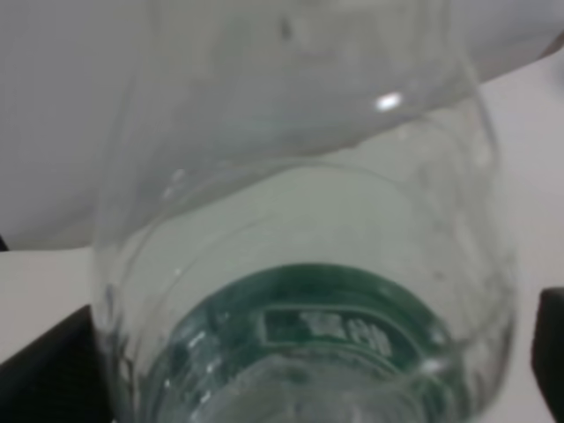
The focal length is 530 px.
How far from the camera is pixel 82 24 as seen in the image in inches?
7.88

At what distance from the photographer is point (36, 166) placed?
0.736 feet

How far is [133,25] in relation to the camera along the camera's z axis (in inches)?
8.33

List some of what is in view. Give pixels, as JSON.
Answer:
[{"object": "bottle", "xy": [308, 265]}]

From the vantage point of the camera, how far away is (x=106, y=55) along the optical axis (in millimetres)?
213

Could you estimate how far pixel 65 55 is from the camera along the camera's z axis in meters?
0.203

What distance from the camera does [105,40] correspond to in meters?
0.209

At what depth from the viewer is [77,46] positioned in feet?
0.670
